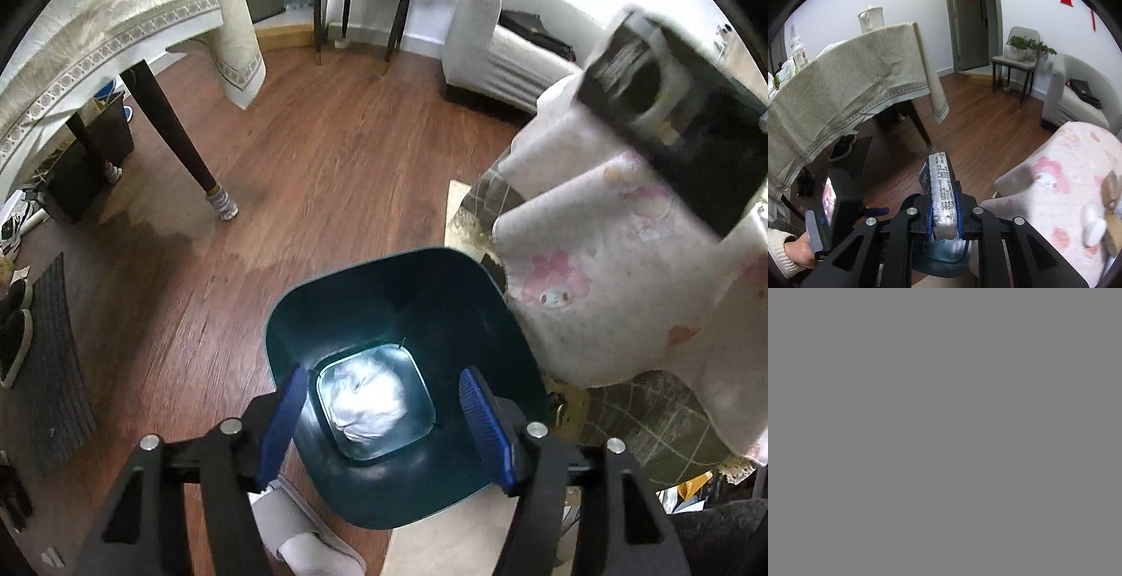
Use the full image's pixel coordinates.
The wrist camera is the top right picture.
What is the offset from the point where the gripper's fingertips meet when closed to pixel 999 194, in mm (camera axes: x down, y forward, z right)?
(67, 156, 125)

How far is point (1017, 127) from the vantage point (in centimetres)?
94.5

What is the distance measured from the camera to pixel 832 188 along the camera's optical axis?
107 millimetres

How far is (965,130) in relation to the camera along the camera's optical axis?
0.976 metres

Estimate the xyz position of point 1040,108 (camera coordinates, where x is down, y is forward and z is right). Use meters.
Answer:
(-0.431, 1.113, 1.003)

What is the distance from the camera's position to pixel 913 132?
1.026 metres

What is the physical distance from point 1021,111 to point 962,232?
1.313m

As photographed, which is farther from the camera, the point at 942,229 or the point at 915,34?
the point at 915,34

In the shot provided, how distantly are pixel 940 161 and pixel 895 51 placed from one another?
0.410 metres

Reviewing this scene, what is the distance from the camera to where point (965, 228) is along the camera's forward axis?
0.217 feet

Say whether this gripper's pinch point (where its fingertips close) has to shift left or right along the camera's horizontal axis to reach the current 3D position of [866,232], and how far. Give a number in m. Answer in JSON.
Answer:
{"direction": "left", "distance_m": 0.043}

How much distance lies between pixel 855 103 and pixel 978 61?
2.521m

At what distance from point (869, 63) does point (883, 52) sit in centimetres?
5.4

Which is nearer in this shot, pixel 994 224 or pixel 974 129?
pixel 994 224

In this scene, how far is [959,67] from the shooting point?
6.512 feet

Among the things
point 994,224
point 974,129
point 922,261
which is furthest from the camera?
point 974,129

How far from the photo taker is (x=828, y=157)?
0.943 meters

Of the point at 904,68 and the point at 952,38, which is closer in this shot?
the point at 904,68

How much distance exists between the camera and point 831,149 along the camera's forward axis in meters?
1.026

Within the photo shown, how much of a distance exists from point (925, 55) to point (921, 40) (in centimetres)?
6.1

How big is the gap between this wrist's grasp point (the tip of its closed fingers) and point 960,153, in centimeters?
71.0

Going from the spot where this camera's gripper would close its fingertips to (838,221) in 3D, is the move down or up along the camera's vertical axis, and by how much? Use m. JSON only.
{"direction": "down", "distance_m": 0.037}

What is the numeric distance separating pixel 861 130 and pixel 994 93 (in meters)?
1.388

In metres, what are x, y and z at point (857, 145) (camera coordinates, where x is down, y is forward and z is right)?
(-0.040, 1.014, -0.762)

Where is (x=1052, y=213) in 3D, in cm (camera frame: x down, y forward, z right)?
(6.3, 9.0, 10.6)

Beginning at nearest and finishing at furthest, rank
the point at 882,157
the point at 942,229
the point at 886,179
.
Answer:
the point at 942,229, the point at 886,179, the point at 882,157

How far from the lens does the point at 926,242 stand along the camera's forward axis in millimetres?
494
